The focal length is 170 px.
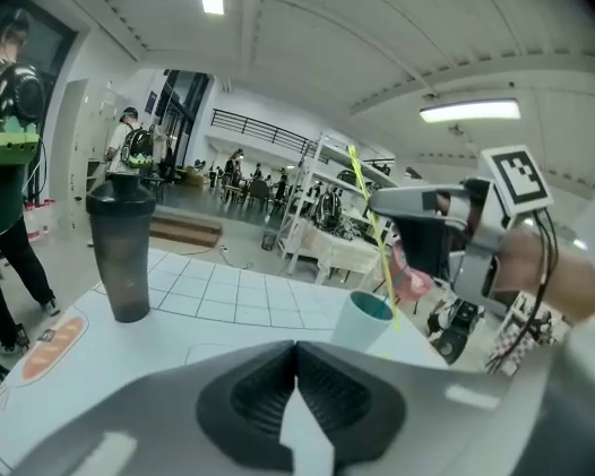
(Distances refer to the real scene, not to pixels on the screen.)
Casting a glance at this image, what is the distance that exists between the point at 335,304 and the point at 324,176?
2.354m

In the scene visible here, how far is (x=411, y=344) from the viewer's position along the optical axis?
1.117 feet

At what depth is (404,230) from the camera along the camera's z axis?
0.617ft

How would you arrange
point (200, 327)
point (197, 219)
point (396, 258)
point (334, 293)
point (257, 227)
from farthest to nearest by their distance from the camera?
1. point (257, 227)
2. point (197, 219)
3. point (396, 258)
4. point (334, 293)
5. point (200, 327)

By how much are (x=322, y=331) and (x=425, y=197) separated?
0.299 metres

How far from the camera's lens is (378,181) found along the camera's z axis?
307.0 cm

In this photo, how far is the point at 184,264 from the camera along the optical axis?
1.249 feet

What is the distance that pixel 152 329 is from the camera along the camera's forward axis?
7.33 inches

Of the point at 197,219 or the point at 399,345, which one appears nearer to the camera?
the point at 399,345

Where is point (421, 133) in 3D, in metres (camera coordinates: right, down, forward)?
(2.223, -1.930, 2.493)

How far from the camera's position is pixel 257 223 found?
3.153 m

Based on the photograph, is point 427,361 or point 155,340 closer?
point 155,340

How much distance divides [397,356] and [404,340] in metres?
0.079

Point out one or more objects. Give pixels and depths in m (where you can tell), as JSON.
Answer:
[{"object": "dark shaker bottle", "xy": [118, 250]}, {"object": "cup", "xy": [364, 320], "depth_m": 0.207}]

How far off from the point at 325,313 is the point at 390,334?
18.6cm

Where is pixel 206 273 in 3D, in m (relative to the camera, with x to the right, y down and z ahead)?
(-0.223, 0.083, 0.379)

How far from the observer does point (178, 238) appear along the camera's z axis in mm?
2087

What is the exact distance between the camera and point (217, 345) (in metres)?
0.212
